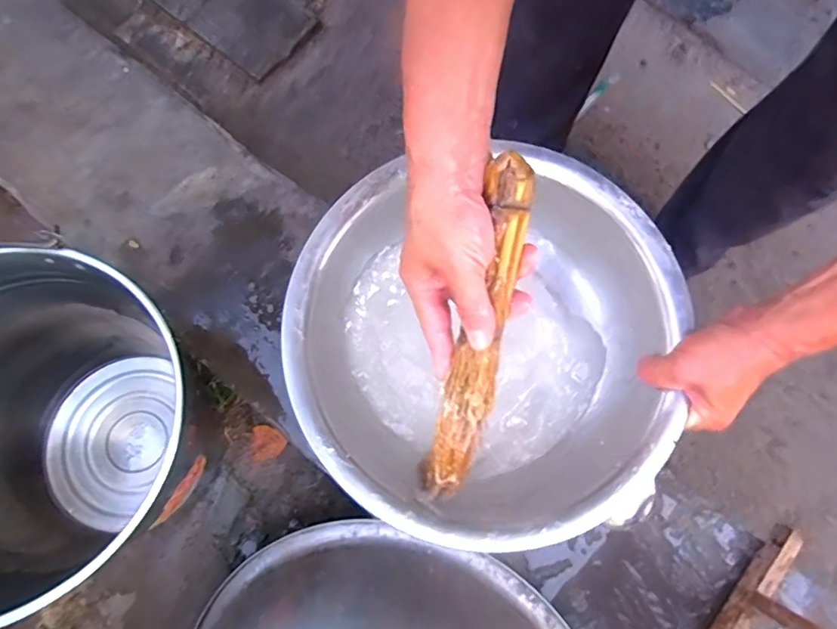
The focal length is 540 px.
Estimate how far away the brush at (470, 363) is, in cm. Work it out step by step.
Opposite edges: (519, 154), (444, 492)
Physical size across the line of sight ≈ 24.0 cm
Apparent size = √((519 - 444)² + (492 - 154)²) = 346 px
Distance = focal length × physical size / apparent size = 540 × 24.0 / 346 = 37.5 cm
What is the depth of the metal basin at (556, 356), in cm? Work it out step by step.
Opposite edges: (282, 325), (693, 325)
Physical size across the line of sight ≈ 36.1 cm
Apparent size = 693 - 282 = 411 px
Distance = focal length × physical size / apparent size = 540 × 36.1 / 411 = 47.4 cm
